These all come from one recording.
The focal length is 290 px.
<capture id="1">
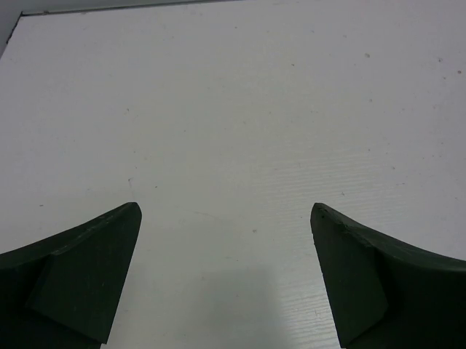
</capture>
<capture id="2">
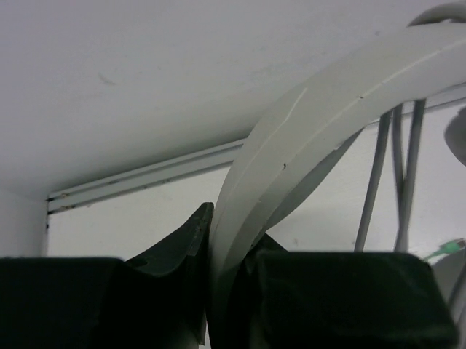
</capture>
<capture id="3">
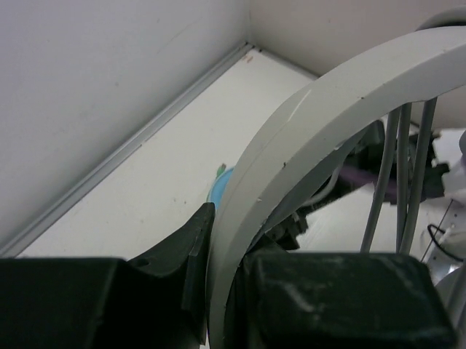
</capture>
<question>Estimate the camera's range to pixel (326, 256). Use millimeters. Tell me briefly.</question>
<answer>35 mm.</answer>
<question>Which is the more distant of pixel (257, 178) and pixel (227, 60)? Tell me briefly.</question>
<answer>That would be pixel (227, 60).</answer>
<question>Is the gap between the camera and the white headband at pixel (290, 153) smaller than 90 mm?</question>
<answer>yes</answer>
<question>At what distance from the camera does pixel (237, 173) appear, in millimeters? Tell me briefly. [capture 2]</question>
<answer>88 mm from the camera.</answer>
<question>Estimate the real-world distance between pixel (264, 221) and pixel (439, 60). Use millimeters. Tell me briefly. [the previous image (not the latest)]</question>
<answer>Best guess: 56 mm.</answer>
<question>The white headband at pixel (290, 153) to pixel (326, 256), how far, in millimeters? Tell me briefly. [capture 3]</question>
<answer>41 mm</answer>
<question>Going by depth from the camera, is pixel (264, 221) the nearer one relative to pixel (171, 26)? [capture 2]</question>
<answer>yes</answer>
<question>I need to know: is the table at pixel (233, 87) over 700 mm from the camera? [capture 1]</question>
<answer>no</answer>
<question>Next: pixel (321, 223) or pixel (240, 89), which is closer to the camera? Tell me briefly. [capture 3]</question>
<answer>Pixel (321, 223).</answer>
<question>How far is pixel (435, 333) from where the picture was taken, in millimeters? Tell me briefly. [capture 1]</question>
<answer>Approximately 63 mm.</answer>
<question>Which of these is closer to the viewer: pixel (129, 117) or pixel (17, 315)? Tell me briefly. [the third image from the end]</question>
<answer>Pixel (17, 315) is closer.</answer>
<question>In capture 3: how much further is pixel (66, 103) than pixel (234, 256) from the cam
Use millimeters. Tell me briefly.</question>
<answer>Pixel (66, 103) is farther by 527 mm.</answer>
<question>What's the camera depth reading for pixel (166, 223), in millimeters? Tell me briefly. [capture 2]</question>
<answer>Roughly 518 mm.</answer>
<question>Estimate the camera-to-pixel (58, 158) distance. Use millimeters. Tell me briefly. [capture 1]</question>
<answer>The depth is 276 mm.</answer>
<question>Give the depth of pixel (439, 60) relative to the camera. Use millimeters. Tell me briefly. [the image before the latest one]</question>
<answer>The camera is 63 mm from pixel (439, 60).</answer>
